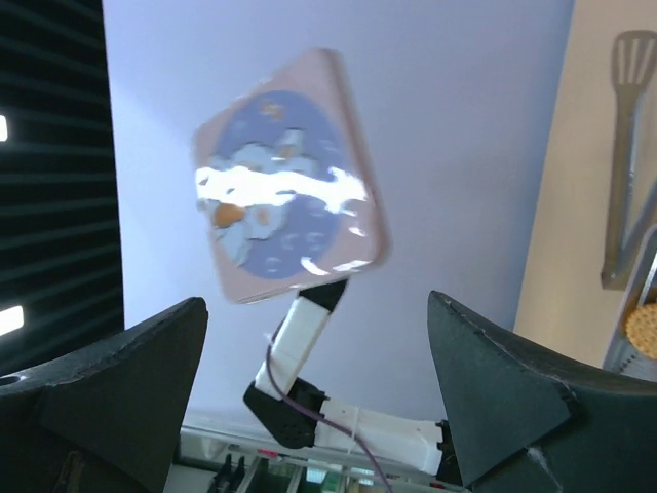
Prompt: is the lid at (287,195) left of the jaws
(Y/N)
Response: Y

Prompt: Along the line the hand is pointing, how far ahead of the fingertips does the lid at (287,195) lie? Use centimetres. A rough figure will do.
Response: Something like 18 centimetres.

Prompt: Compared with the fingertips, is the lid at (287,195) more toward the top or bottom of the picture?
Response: The lid at (287,195) is closer to the top edge than the fingertips.

